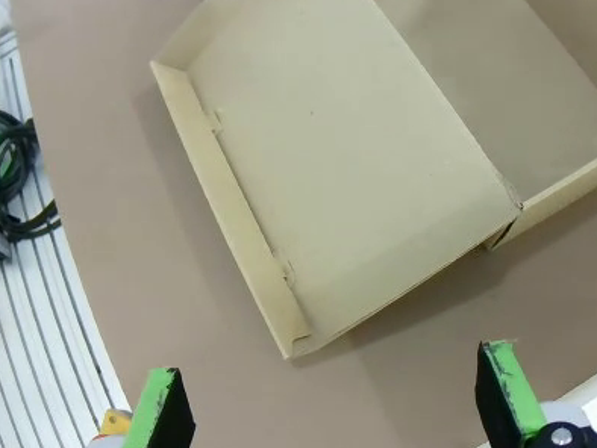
pixel (x=203, y=230) observed depth (inches): 21.0
dist pixel (x=281, y=371) to pixel (x=411, y=357) (inches): 4.5
pixel (x=518, y=120) camera distance (inches): 18.8
pixel (x=53, y=70) distance from lens (inches): 26.3
distance camera to pixel (x=411, y=357) (inches): 17.5
pixel (x=281, y=371) distance from lens (inches): 18.6
